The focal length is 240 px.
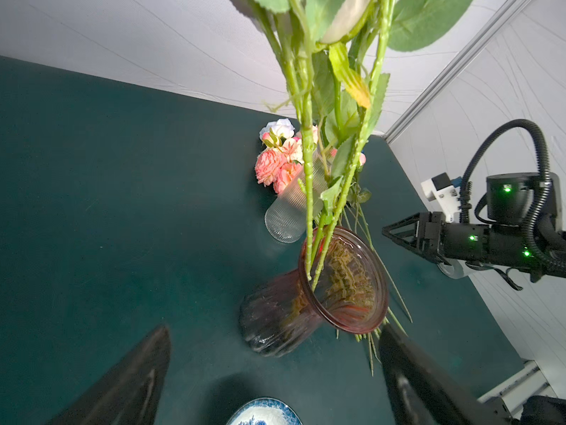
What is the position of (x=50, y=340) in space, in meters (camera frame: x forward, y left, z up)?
(0.269, 0.271, -0.140)

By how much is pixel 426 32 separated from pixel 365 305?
20.4 centimetres

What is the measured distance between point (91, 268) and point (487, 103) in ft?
3.24

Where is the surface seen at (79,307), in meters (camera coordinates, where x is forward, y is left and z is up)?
(0.293, 0.258, -0.113)

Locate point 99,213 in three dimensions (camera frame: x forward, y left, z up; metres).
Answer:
(0.356, 0.285, -0.001)

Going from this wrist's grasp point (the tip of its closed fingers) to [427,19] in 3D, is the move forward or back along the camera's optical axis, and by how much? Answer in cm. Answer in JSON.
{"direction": "forward", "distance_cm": 2.2}

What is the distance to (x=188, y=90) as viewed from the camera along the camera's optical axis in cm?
57.6

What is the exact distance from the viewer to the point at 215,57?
0.53 m

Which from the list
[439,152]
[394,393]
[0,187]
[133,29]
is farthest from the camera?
[439,152]

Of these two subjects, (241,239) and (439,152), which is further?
(439,152)

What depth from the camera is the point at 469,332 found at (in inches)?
22.17

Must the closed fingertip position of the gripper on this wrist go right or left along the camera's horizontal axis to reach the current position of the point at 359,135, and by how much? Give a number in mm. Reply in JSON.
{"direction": "right", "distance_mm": 54}

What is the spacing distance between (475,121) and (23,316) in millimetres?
1041

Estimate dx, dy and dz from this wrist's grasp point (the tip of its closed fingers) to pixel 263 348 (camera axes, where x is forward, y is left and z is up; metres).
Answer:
(0.240, 0.026, -0.130)

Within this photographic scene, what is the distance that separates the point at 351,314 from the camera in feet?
0.75

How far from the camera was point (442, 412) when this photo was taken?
0.217 feet

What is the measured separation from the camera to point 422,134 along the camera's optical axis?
0.84 metres

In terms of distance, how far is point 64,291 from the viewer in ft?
0.97

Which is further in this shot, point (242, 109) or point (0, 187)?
point (242, 109)

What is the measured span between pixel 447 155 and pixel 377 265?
71.8cm

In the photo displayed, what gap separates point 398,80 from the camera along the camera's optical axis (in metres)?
0.73

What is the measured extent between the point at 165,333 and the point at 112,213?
355mm

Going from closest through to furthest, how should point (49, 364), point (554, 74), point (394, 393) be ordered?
point (394, 393), point (49, 364), point (554, 74)

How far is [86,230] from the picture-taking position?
1.111ft

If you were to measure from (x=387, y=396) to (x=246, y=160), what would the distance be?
49.2cm

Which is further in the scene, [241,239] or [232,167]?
[232,167]

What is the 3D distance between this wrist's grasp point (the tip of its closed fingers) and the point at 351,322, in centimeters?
14.0
